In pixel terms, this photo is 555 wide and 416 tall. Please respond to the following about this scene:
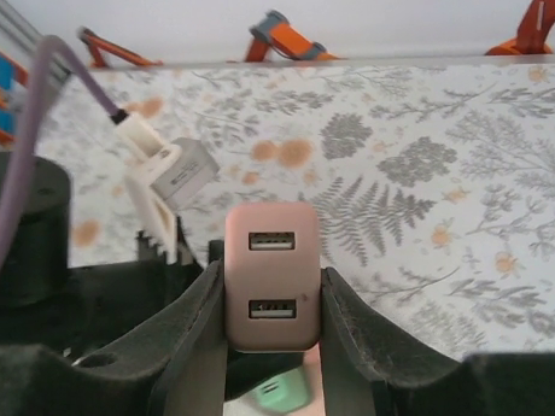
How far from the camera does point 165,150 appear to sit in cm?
28.9

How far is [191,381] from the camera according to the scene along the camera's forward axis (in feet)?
0.232

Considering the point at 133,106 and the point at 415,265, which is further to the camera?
the point at 133,106

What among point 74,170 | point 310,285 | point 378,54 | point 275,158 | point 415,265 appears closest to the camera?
point 310,285

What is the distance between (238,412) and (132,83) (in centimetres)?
54.1

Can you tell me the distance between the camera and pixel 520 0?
0.455 metres

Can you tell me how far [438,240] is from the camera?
42.5cm

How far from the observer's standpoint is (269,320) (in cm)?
12.3

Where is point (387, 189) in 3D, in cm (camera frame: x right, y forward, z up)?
(11.0, 47.1, 1.8)

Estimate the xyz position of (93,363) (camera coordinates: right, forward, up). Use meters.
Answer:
(-0.028, 0.073, -0.024)

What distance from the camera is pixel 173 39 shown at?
70.5 centimetres

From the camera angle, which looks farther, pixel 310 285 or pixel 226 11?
pixel 226 11

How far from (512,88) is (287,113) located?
0.805 ft

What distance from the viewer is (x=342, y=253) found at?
1.501 feet

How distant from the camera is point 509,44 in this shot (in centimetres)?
50.1

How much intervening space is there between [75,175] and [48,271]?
491 millimetres

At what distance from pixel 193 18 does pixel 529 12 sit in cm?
41.3
